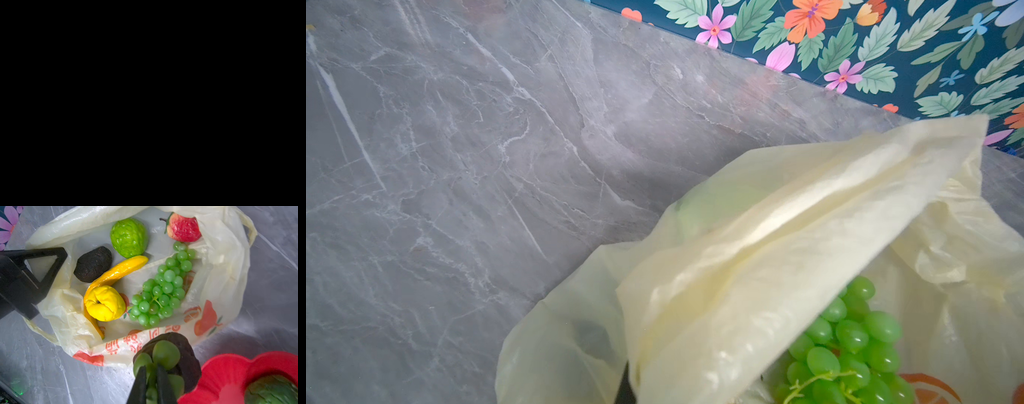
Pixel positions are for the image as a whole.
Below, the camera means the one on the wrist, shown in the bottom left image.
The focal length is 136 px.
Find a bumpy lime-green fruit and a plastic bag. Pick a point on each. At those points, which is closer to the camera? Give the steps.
Bumpy lime-green fruit: at (129, 237), depth ≈ 24.9 cm
Plastic bag: at (220, 247), depth ≈ 17.2 cm
Compare the depths: 17.2 < 24.9
Closer to the camera: plastic bag
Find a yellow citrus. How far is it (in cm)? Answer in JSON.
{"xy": [105, 303], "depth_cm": 23.7}
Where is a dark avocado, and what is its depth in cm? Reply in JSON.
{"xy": [92, 264], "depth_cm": 27.4}
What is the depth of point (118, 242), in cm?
25.9
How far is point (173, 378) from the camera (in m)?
0.094
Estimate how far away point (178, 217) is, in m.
0.252
